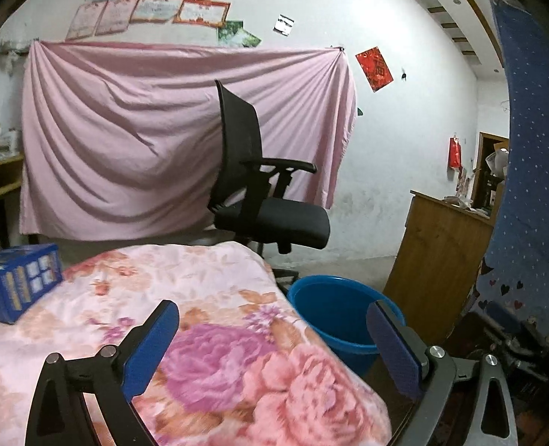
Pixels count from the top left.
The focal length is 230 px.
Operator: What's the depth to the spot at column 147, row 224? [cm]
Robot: 101.0 centimeters or so.
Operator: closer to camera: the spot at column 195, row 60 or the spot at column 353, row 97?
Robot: Pretty sure it's the spot at column 195, row 60.
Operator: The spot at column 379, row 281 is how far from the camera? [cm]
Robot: 156.9 centimeters, roughly.
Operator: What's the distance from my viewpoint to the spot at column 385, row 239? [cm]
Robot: It's about 193.2 centimeters away.
